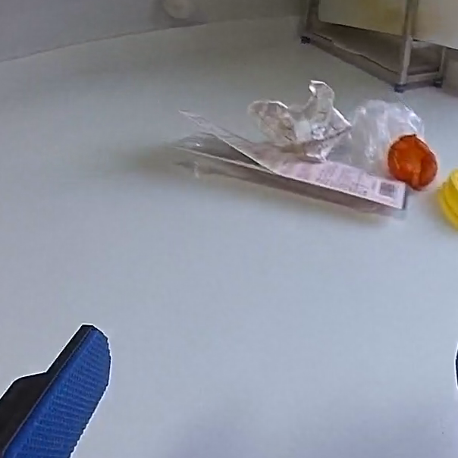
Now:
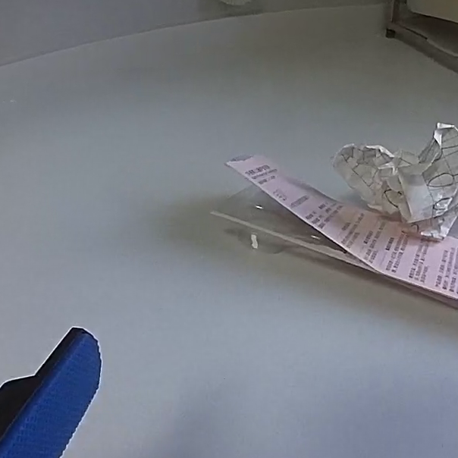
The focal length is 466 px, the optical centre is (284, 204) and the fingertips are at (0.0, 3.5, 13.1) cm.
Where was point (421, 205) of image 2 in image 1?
[303, 133]
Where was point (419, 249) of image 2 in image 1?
[306, 165]
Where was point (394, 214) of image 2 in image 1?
[290, 146]
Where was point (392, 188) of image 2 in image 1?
[285, 125]
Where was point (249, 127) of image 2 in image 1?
[194, 103]
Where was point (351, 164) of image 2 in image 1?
[260, 116]
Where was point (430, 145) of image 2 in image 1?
[308, 95]
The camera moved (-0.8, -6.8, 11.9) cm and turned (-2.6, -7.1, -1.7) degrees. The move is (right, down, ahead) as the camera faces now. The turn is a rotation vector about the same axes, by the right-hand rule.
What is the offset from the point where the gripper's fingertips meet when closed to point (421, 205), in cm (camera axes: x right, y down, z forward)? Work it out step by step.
In image 1: (303, 133)
Lens distortion: small
With the camera's turn undone = (303, 133) rotated by (2.6, 7.1, 1.7) degrees = (364, 112)
Parallax in y = 112 - 205 = -93 px
Pixels from centre = 112 - 204 = -92 px
Depth = (focal length * move down - pixels from centre * move ahead) / parallax = (466 * (-6.8) - (-92) * 11.9) / (-93) = (-3168.8 - (-1094.8)) / (-93) = -2074 / (-93) = 22.3 cm
Right of the camera ~ 6.8 cm
Down from the camera ~ 0.1 cm
From the fingertips = (right, down, depth) - fingertips = (6.8, 0.1, 22.3) - (0.0, 3.5, 13.1) = (6.8, -3.4, 9.2) cm
Between the fingers? no
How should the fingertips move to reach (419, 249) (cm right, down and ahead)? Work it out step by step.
In image 1: (306, 165)
Lens distortion: small
With the camera's turn undone = (306, 165) rotated by (2.6, 7.1, 1.7) degrees = (366, 144)
Parallax in y = 144 - 249 = -105 px
Pixels from centre = 144 - 204 = -60 px
Depth = (focal length * move down - pixels from centre * move ahead) / parallax = (466 * (-6.8) - (-60) * 11.9) / (-105) = (-3168.8 - (-714)) / (-105) = -2454.8 / (-105) = 23.4 cm
Right of the camera ~ 7.0 cm
Down from the camera ~ 2.3 cm
From the fingertips = (right, down, depth) - fingertips = (7.0, 2.3, 23.4) - (0.0, 3.5, 13.1) = (7.0, -1.2, 10.3) cm
Between the fingers? no
